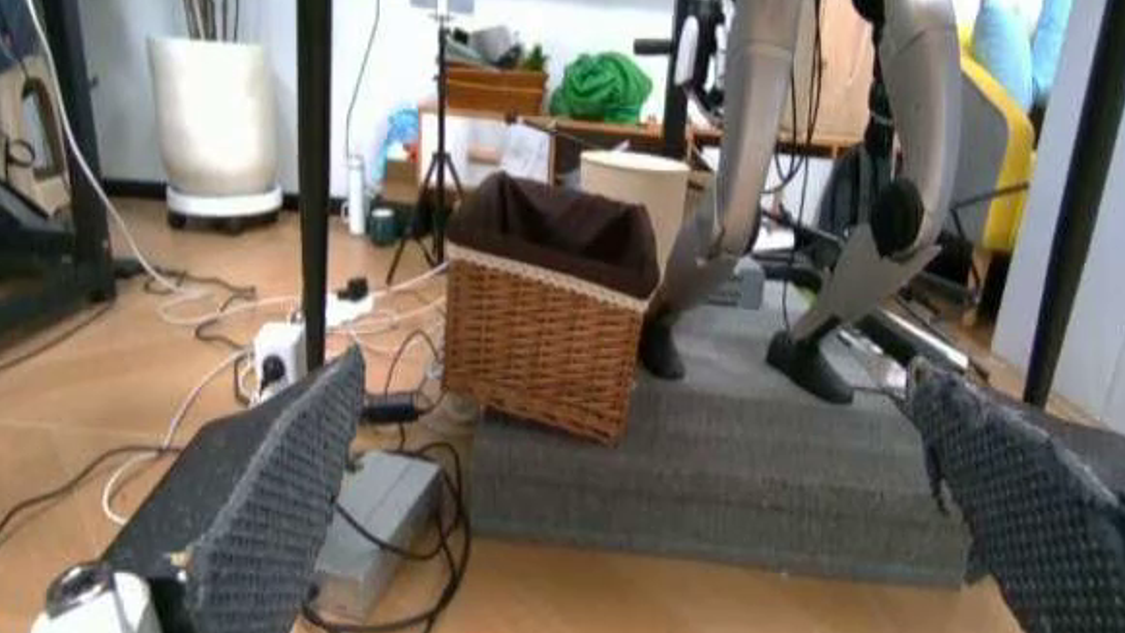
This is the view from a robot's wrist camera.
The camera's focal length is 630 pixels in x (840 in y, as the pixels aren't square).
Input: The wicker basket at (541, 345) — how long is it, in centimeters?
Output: 29.0
